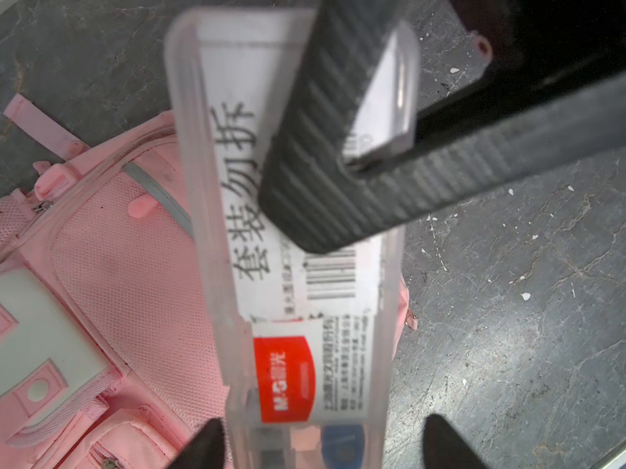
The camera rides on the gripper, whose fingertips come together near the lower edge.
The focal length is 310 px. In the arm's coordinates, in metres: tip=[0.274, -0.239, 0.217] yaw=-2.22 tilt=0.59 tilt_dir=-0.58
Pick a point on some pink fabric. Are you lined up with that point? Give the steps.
Pink fabric: at (23, 111)
Going straight down, the gripper lands at: (331, 346)
Gap right in the picture ≈ -0.321 m
Gap up in the picture ≈ 0.227 m
Picture right, in the arm's axes = (cos(yaw), sin(yaw)) = (cos(-2.22), sin(-2.22)) = (-0.605, -0.797)
Picture up, in the arm's axes = (-sin(yaw), cos(yaw)) = (0.797, -0.605)
Move = gap right * picture right + gap up * picture up = -0.321 * (-0.605, -0.797) + 0.227 * (0.797, -0.605) = (0.375, 0.119) m
Goal = tip + move = (0.274, -0.239) + (0.375, 0.119) = (0.649, -0.120) m
Length of the move = sqrt(0.375^2 + 0.119^2) = 0.393 m
Lined up (within 0.02 m)? 0.393 >= 0.02, so no
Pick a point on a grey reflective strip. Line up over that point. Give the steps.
Grey reflective strip: at (151, 186)
Going straight down, the gripper lands at: (331, 346)
Gap right in the picture ≈ -0.131 m
Gap up in the picture ≈ 0.120 m
Picture right, in the arm's axes = (cos(yaw), sin(yaw)) = (cos(-2.22), sin(-2.22)) = (-0.605, -0.797)
Picture up, in the arm's axes = (-sin(yaw), cos(yaw)) = (0.797, -0.605)
Move = gap right * picture right + gap up * picture up = -0.131 * (-0.605, -0.797) + 0.120 * (0.797, -0.605) = (0.175, 0.032) m
Goal = tip + move = (0.274, -0.239) + (0.175, 0.032) = (0.449, -0.207) m
Length of the move = sqrt(0.175^2 + 0.032^2) = 0.178 m
Lined up to begin with (within 0.02 m)? 0.178 >= 0.02, so no
